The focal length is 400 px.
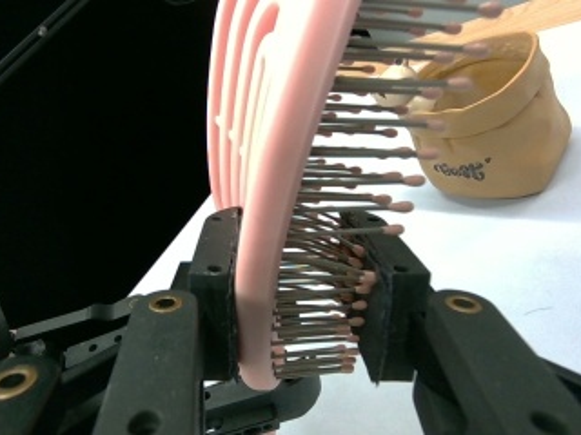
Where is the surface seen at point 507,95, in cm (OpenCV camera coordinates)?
(10.8, -6.1, 20.6)

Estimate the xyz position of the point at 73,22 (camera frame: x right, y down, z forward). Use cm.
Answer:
(-61.5, -55.4, 106.4)

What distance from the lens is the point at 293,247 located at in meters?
0.087

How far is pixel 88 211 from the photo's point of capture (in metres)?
1.131

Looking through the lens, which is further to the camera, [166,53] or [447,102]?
[166,53]

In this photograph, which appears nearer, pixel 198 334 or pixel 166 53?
pixel 198 334

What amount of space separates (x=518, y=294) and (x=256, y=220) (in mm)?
197

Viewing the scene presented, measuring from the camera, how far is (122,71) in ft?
3.835

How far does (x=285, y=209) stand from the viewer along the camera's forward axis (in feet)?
0.208

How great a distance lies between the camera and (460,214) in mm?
270

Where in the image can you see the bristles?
(347, 225)

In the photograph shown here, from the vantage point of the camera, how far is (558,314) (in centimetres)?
19.6

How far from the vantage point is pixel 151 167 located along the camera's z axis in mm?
1260

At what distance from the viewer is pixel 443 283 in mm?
243

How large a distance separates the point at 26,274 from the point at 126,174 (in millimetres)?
402

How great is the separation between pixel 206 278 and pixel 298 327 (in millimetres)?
25

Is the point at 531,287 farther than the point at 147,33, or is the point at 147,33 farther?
the point at 147,33

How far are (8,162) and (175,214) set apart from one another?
0.519 m
